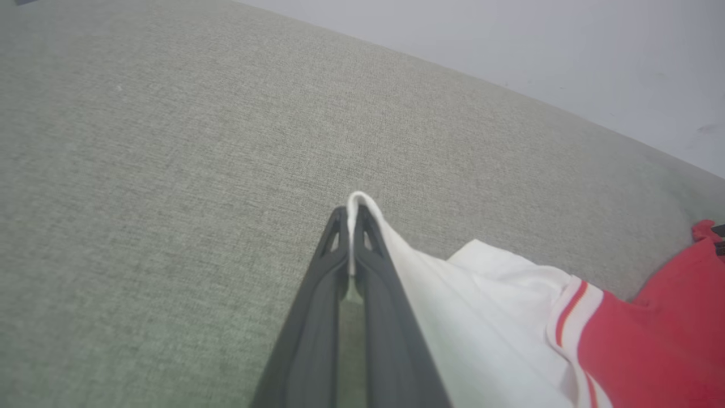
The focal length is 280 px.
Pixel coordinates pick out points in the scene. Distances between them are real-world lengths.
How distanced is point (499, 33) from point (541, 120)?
0.962ft

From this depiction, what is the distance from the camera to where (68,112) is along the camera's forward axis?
14.8 cm

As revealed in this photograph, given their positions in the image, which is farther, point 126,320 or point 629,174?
point 629,174

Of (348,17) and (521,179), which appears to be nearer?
(521,179)

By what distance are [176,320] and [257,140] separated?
103 millimetres

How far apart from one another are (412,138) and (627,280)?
0.17m

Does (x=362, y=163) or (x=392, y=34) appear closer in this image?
(x=362, y=163)

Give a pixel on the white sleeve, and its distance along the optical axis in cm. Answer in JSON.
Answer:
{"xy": [481, 317], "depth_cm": 13.5}

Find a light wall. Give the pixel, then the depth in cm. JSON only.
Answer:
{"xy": [566, 50], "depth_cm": 50.0}

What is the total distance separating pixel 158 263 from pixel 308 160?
9.0 centimetres

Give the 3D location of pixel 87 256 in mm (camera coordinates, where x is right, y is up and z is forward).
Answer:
(-111, -26, 108)

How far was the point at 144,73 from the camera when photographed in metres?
0.18

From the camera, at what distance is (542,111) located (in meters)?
0.32

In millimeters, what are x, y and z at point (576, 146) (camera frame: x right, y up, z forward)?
(223, 49, 277)

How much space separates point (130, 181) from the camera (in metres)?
0.13

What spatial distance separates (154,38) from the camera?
0.22 metres

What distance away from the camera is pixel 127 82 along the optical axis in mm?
174

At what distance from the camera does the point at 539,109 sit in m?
0.33

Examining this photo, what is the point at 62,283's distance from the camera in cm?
10.0
